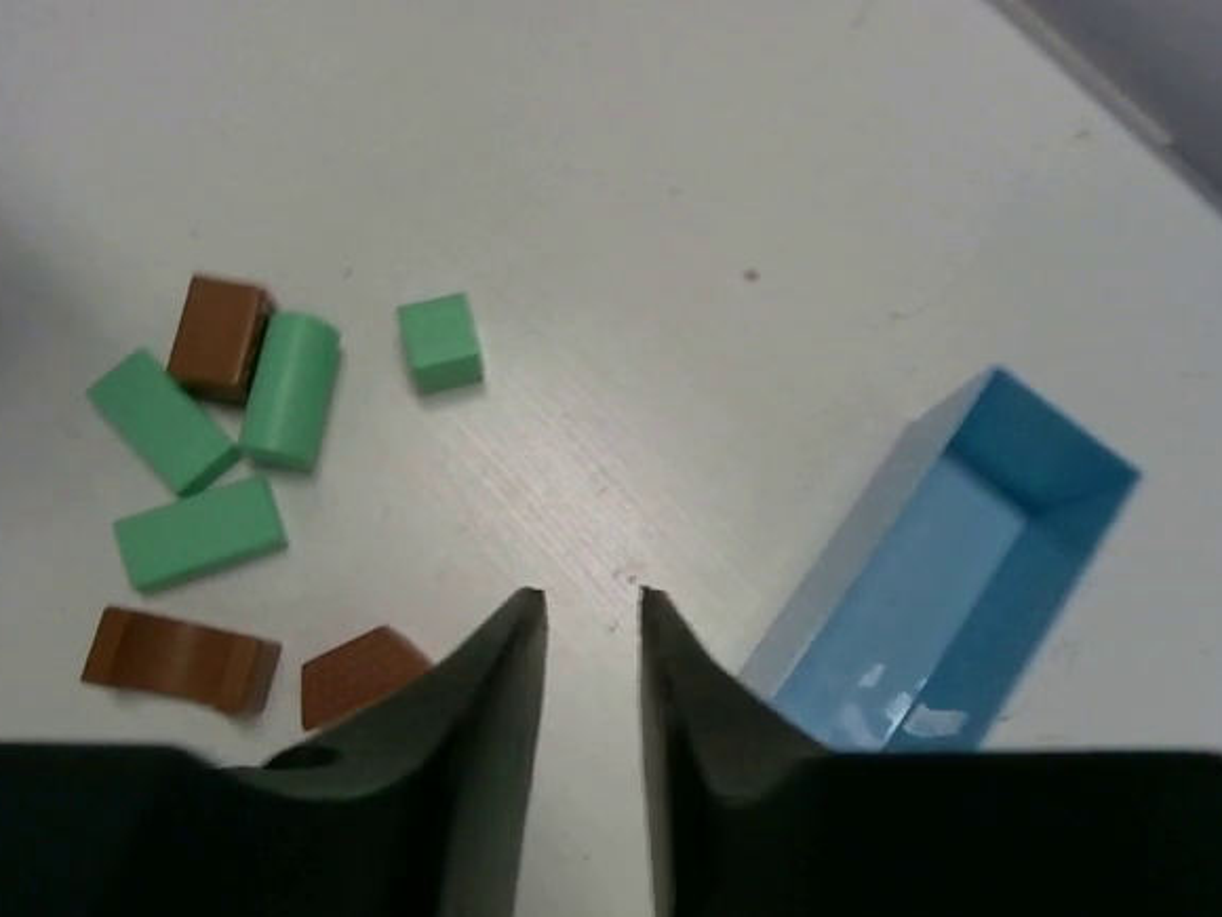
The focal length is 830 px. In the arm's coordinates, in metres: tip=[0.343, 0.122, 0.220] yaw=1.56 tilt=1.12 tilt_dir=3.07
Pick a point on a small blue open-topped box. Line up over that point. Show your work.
Small blue open-topped box: pixel (942, 570)
Where the gripper would land: (552, 668)
Error right in the picture ~ 0.178 m
Error up in the picture ~ 0.047 m
Picture right, in the arm's axes = (cos(yaw), sin(yaw)) = (cos(1.56), sin(1.56)) = (0.011, 1.000)
Picture up, in the arm's axes = (-sin(yaw), cos(yaw)) = (-1.000, 0.011)
Move = error right * picture right + error up * picture up = 0.178 * (0.011, 1.000) + 0.047 * (-1.000, 0.011) = (-0.045, 0.179) m
Goal = tip + move = (0.343, 0.122) + (-0.045, 0.179) = (0.298, 0.301) m
Distance to move = sqrt((-0.045)**2 + 0.179**2) = 0.185 m
Lined up before the move (within 0.02 m)? 0.185 >= 0.02, so no
